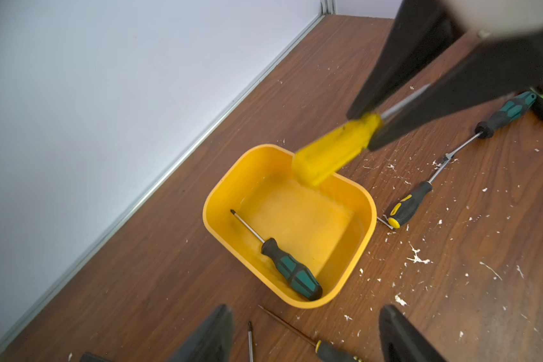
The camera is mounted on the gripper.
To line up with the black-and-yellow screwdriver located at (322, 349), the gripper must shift right.
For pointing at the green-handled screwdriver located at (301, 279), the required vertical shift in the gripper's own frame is down.
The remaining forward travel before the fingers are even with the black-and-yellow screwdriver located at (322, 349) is 8 cm.
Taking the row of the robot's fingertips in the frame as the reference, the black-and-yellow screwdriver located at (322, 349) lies below it.
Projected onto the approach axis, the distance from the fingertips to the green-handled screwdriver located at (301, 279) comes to 14 cm.
